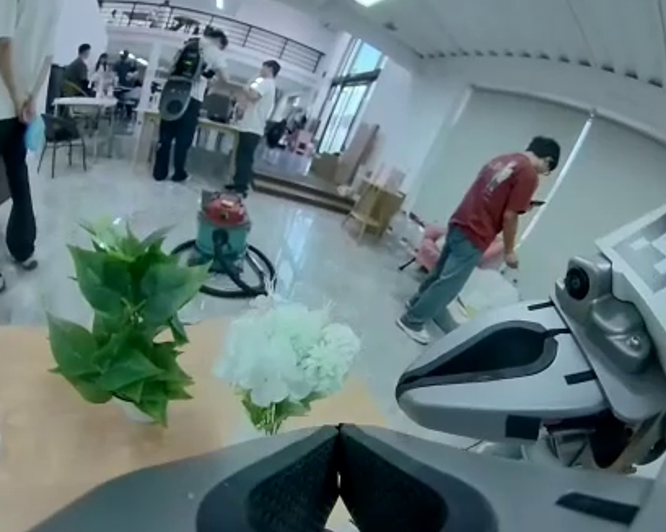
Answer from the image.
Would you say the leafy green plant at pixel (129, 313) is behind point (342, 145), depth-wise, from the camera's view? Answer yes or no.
No.
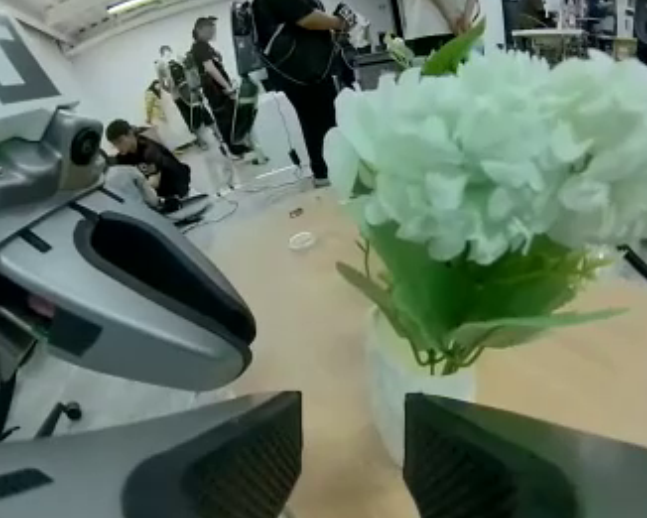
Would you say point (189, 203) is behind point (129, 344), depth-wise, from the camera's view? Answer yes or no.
Yes.
